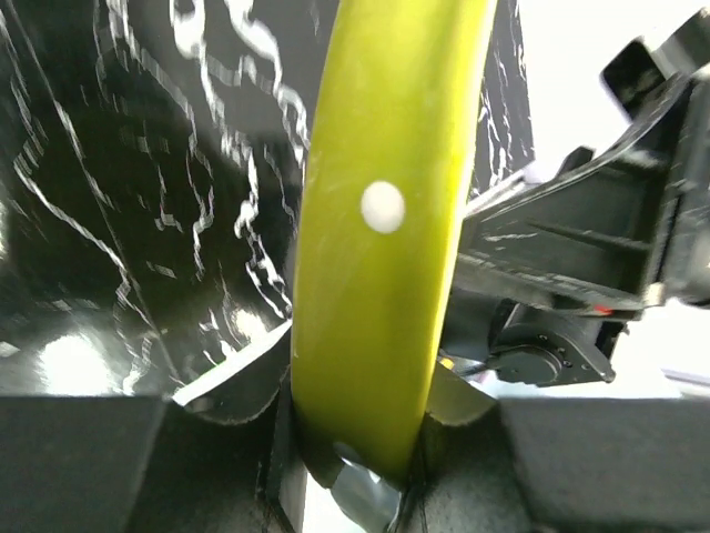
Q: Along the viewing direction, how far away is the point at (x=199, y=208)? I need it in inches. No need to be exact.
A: 10 inches
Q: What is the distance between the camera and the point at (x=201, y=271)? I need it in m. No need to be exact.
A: 0.25 metres
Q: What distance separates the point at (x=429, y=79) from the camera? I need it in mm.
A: 62 millimetres
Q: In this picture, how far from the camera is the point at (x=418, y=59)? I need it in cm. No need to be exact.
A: 6 centimetres
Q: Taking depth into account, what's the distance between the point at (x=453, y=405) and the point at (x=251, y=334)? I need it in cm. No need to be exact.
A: 22 centimetres
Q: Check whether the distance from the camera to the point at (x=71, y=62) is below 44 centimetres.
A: Yes
